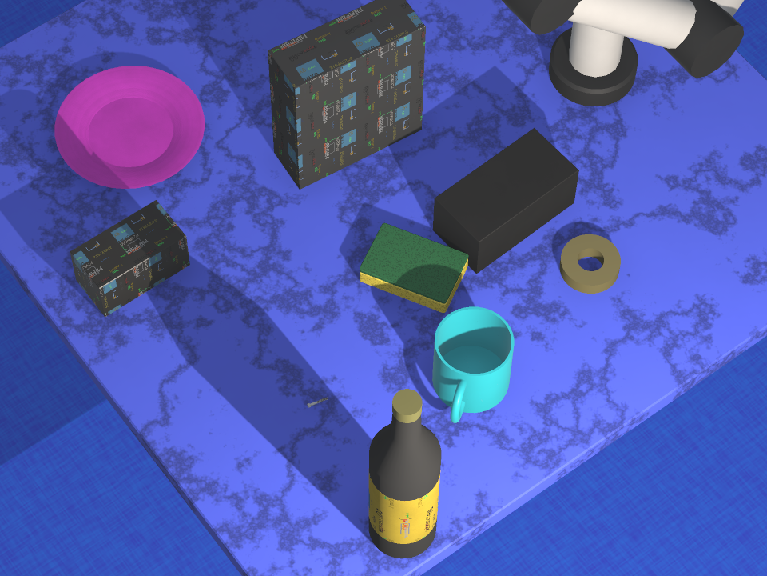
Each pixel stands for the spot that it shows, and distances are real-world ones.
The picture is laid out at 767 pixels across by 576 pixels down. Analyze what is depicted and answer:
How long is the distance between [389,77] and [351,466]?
466 millimetres

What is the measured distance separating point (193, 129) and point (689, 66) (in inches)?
24.12

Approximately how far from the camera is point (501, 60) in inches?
109.00

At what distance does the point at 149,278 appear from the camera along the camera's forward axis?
101.14 inches

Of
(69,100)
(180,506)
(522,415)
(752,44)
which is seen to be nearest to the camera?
(522,415)

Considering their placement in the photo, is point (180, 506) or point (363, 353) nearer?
point (363, 353)

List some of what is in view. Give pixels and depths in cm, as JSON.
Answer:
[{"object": "mug", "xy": [472, 360], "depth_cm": 254.0}]

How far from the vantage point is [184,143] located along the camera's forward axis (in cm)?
268.5

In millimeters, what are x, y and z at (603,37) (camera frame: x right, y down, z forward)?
(268, -305, 2644)

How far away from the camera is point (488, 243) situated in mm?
2564

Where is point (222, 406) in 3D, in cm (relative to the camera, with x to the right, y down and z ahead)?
(-18.6, 13.7, 251.1)

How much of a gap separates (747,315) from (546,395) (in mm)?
266

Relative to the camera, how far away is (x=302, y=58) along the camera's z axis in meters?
2.506

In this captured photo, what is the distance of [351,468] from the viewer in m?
2.472

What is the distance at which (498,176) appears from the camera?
8.497ft

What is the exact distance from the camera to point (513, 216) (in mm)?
2561

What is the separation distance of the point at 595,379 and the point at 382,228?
0.314 meters

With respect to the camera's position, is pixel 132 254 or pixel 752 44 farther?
pixel 752 44
